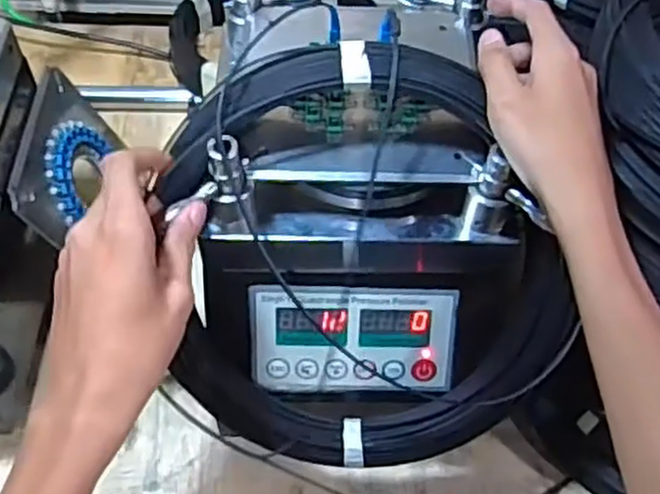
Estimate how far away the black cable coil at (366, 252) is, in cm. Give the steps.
Endpoints: (366, 42), (366, 468)
Physical size ≈ 29.5 cm
Size in the image = 468 − 42 = 426 px
Focal length ≈ 740 px
Distance from the camera = focal length × physical size / size in the image = 740 × 29.5 / 426 = 51.2 cm
